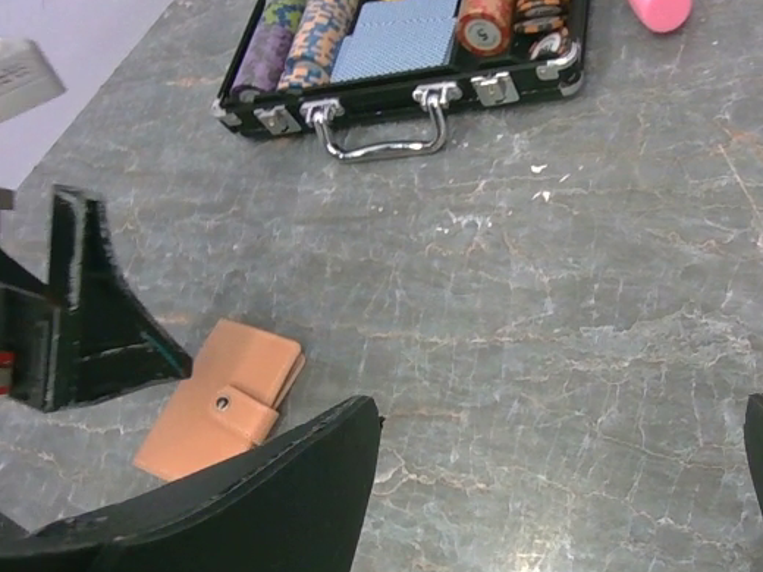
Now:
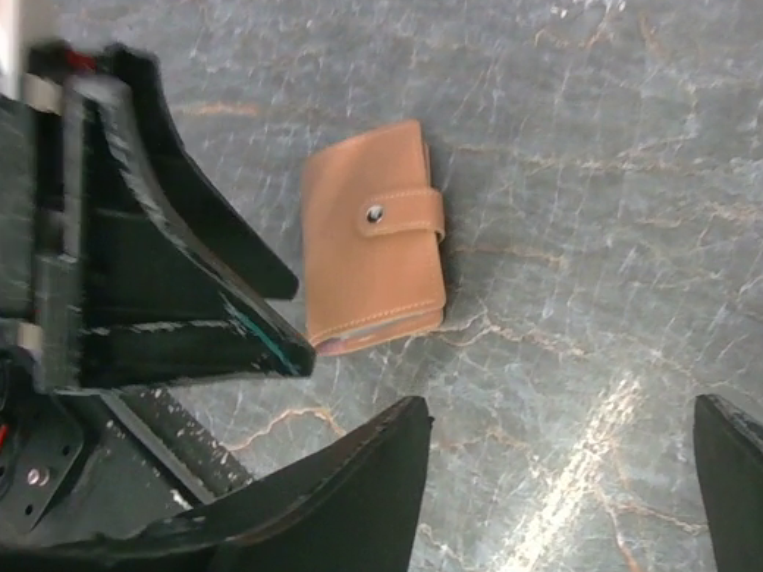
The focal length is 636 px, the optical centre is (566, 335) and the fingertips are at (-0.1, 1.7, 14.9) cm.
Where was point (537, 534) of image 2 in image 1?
out of view
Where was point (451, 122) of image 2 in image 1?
[363, 316]
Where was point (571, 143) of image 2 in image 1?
[460, 325]
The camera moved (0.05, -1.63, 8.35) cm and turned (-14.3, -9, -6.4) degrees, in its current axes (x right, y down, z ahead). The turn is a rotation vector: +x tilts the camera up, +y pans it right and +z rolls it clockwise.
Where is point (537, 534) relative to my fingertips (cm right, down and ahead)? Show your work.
Match in image 1: out of view, so can't triangulate
Depth by eye ~ 26.4 cm
Right of the camera = (x - centre x) * depth / focal length = (537 - 566) * 26.4 / 636 = -1.2 cm
Down from the camera = (y - centre y) * depth / focal length = (534 - 335) * 26.4 / 636 = 8.3 cm
Offset = (right, down, depth) - fingertips = (-1.2, 8.3, 26.4) - (-0.1, 1.7, 14.9) = (-1.1, 6.6, 11.5) cm
Between the fingers? no
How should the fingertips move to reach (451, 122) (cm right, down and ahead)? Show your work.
Match in image 1: (363, 316)
Lens distortion: small
With the camera's turn undone = (363, 316) rotated by (14.3, 9, 6.4) degrees = (475, 139)
Parallax in x = 475 - 451 = 24 px
Pixels from centre = 475 - 566 = -91 px
Depth = (focal length * move right - pixels from centre * move ahead) / parallax = (636 * 0.05 - (-91) * 8.35) / 24 = (31.8 - (-759.85)) / 24 = 791.65 / 24 = 33.0 cm
Right of the camera = (x - centre x) * depth / focal length = (451 - 566) * 33.0 / 636 = -6.0 cm
Down from the camera = (y - centre y) * depth / focal length = (122 - 335) * 33.0 / 636 = -11.1 cm
Offset = (right, down, depth) - fingertips = (-6.0, -11.1, 33.0) - (-0.1, 1.7, 14.9) = (-5.9, -12.8, 18.1) cm
Between the fingers? no
